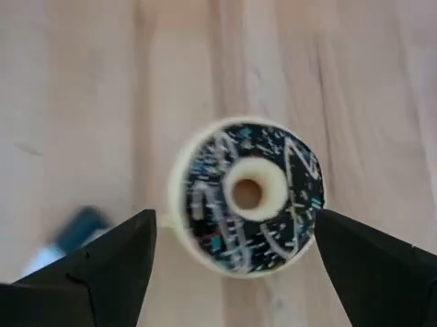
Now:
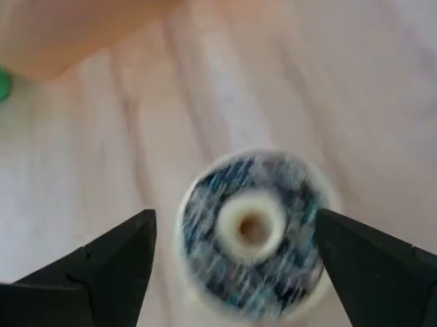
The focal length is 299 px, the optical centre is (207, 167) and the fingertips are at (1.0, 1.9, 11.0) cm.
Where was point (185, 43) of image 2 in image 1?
out of view
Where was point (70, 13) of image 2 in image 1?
out of view
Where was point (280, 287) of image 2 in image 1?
[259, 249]
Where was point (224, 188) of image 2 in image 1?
[242, 146]
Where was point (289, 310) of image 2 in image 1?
[262, 270]
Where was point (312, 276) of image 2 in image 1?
[295, 251]
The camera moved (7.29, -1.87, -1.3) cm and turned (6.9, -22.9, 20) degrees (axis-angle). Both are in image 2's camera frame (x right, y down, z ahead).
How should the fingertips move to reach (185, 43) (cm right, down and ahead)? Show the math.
In image 1: out of view, so can't triangulate
Depth by eye ≈ 22.1 cm
Right of the camera = (x − centre x) × depth ÷ focal length = (185 − 207) × 22.1 ÷ 299 = -1.6 cm
Down from the camera = (y − centre y) × depth ÷ focal length = (43 − 167) × 22.1 ÷ 299 = -9.2 cm
From the fingertips = (right, down, depth) − fingertips = (-1.6, -9.2, 22.1) − (1.0, 1.9, 11.0) = (-2.6, -11.1, 11.1) cm
Between the fingers? no
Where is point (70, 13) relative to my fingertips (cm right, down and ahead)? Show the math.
In image 1: out of view, so can't triangulate
Depth by eye ≈ 21.1 cm
Right of the camera ≈ -9.8 cm
Down from the camera ≈ -11.0 cm
From the fingertips = (right, down, depth) − fingertips = (-9.8, -11.0, 21.1) − (1.0, 1.9, 11.0) = (-10.8, -12.9, 10.1) cm
Between the fingers? no
